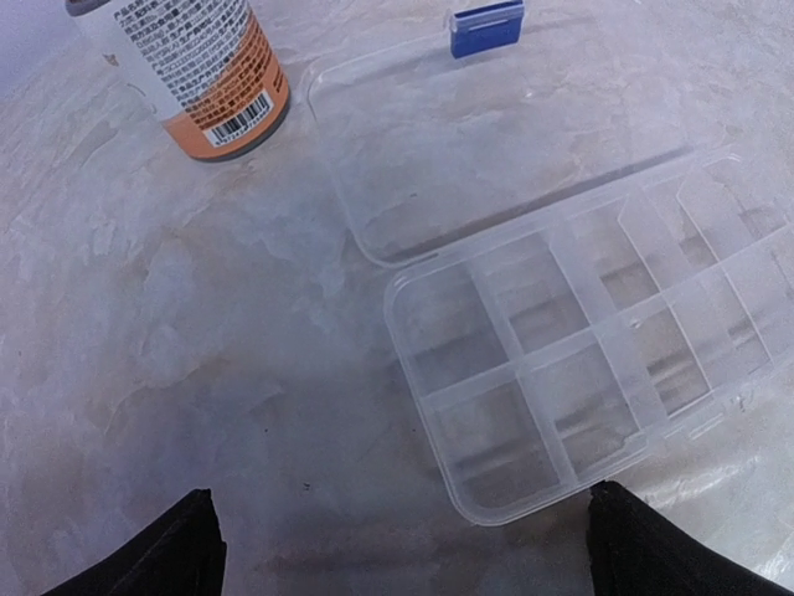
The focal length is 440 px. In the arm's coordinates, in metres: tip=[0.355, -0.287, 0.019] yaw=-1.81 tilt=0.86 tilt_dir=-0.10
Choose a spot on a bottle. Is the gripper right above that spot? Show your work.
Bottle: pixel (186, 68)
Where the gripper would land: (410, 510)
Offset right in the image: about -0.061 m
Offset up in the image: about 0.123 m
Image right, in the arm's axes = (cos(yaw), sin(yaw)) = (cos(-1.81), sin(-1.81)) = (-0.237, -0.972)
Image up, in the arm's axes = (-sin(yaw), cos(yaw)) = (0.972, -0.237)
Move = offset right * image right + offset up * image up = -0.061 * (-0.237, -0.972) + 0.123 * (0.972, -0.237) = (0.134, 0.030) m
New position = tip + move = (0.355, -0.287) + (0.134, 0.030) = (0.489, -0.257) m
Distance to move = sqrt(0.134^2 + 0.030^2) = 0.137 m
Lined up (within 0.02 m)? 0.137 >= 0.02, so no
